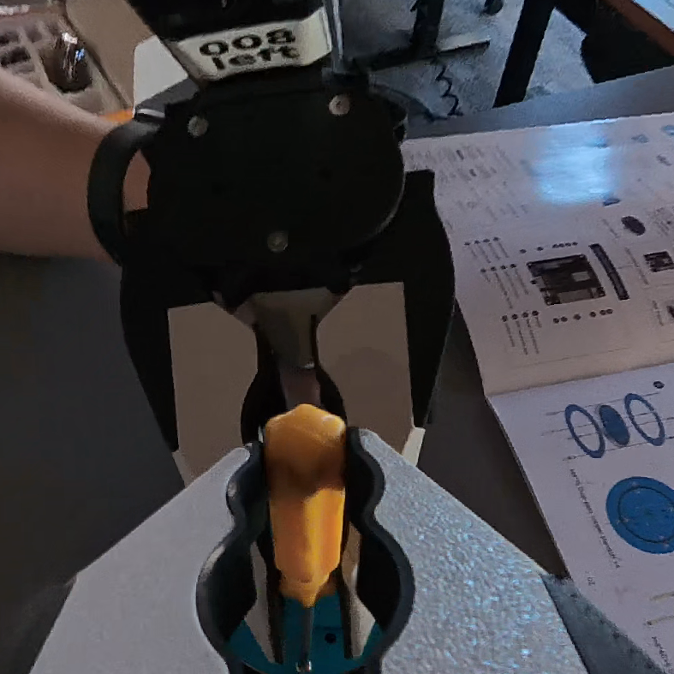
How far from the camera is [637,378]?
0.367 meters

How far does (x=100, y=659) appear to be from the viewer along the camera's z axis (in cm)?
7.5

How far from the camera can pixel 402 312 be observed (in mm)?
196

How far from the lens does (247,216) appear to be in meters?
0.206

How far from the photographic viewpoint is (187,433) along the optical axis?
0.628ft

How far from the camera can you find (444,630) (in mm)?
81

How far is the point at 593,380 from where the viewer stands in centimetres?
36.4

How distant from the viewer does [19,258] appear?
0.389 m
